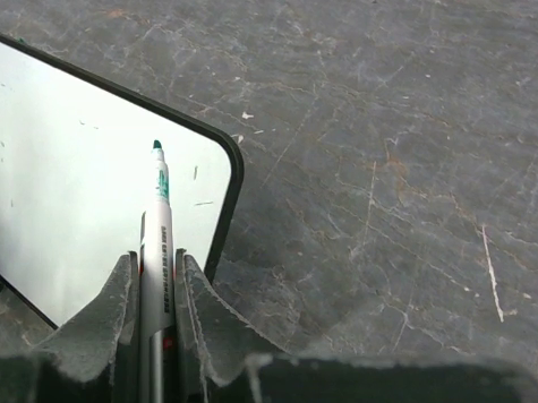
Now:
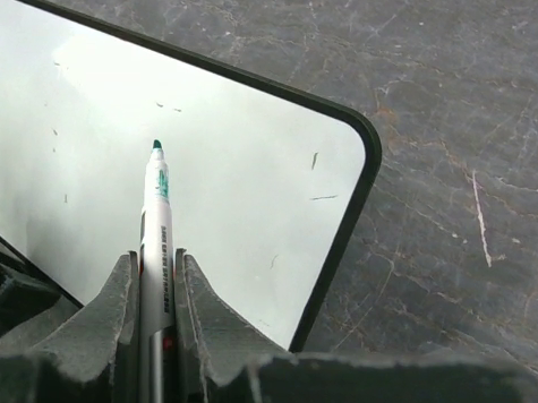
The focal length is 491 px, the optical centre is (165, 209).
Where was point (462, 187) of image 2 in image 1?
[473, 240]
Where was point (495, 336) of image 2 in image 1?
hidden
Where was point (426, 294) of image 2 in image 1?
[440, 348]
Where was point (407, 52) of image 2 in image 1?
[414, 104]
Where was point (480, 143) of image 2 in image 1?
[489, 197]
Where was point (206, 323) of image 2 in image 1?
on the gripper
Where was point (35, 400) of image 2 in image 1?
on the gripper
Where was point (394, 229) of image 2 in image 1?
[407, 281]
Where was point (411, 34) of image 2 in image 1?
[418, 86]
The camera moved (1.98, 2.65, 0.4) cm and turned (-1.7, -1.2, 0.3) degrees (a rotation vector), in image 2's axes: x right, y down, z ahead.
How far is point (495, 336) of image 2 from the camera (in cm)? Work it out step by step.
In image 1: hidden, so can't triangulate
Depth by eye ≈ 29.8 cm
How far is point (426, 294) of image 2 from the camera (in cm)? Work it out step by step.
In image 1: (440, 348)
Lens distortion: small
Without the rotation = (440, 348) rotated by (1.7, 1.2, -0.3) degrees = (452, 332)
Disparity in y = 332 − 294 = 38 px
Pixels from centre = 332 − 209 = 123 px
Depth = (focal length × move down − pixels from centre × move ahead) / disparity = (491 × 2.65 − 123 × 0.4) / 38 = (1301.15 − 49.2) / 38 = 1251.95 / 38 = 32.9 cm
